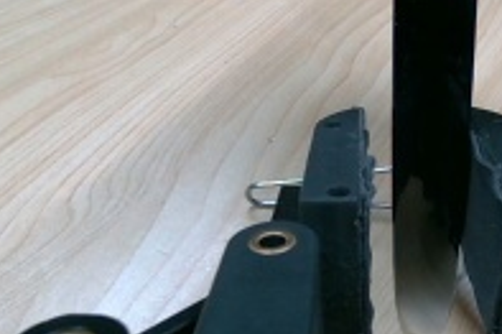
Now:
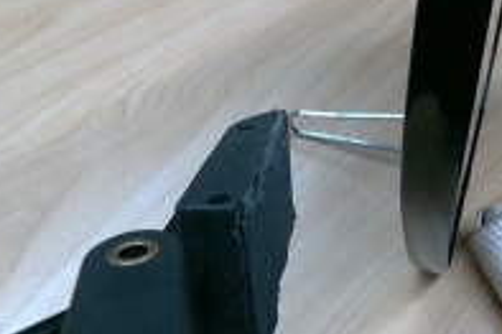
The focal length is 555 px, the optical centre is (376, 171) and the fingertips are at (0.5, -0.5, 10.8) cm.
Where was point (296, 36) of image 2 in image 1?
[238, 99]
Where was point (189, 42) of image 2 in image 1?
[127, 124]
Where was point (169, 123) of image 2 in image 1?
[122, 218]
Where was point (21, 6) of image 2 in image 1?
out of view
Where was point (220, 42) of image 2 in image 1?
[160, 118]
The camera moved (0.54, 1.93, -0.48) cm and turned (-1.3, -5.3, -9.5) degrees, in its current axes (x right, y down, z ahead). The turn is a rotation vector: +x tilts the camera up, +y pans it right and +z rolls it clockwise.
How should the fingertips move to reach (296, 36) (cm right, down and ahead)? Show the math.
Same point in image 1: (238, 99)
Lens distortion: small
Without the rotation = (238, 99) rotated by (1.3, 5.3, 9.5) degrees = (305, 70)
Parallax in y = 70 − 36 = 34 px
Pixels from centre = 70 − 171 = -101 px
Depth = (focal length × move down − pixels from centre × move ahead) / parallax = (555 × 1.93 − (-101) × (-0.48)) / 34 = (1071.15 − 48.48) / 34 = 1022.67 / 34 = 30.1 cm
Right of the camera = (x − centre x) × depth / focal length = (296 − 376) × 30.1 / 555 = -4.3 cm
Down from the camera = (y − centre y) × depth / focal length = (36 − 171) × 30.1 / 555 = -7.3 cm
From the fingertips = (right, down, depth) − fingertips = (-4.3, -7.3, 30.1) − (0.5, -0.5, 10.8) = (-4.8, -6.8, 19.3) cm
Between the fingers? no
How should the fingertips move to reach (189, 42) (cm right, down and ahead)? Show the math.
Same point in image 1: (127, 124)
Lens distortion: small
Without the rotation = (127, 124) rotated by (1.3, 5.3, 9.5) degrees = (197, 78)
Parallax in y = 78 − 42 = 36 px
Pixels from centre = 78 − 171 = -93 px
Depth = (focal length × move down − pixels from centre × move ahead) / parallax = (555 × 1.93 − (-93) × (-0.48)) / 36 = (1071.15 − 44.64) / 36 = 1026.51 / 36 = 28.5 cm
Right of the camera = (x − centre x) × depth / focal length = (189 − 376) × 28.5 / 555 = -9.6 cm
Down from the camera = (y − centre y) × depth / focal length = (42 − 171) × 28.5 / 555 = -6.6 cm
From the fingertips = (right, down, depth) − fingertips = (-9.6, -6.6, 28.5) − (0.5, -0.5, 10.8) = (-10.1, -6.1, 17.7) cm
Between the fingers? no
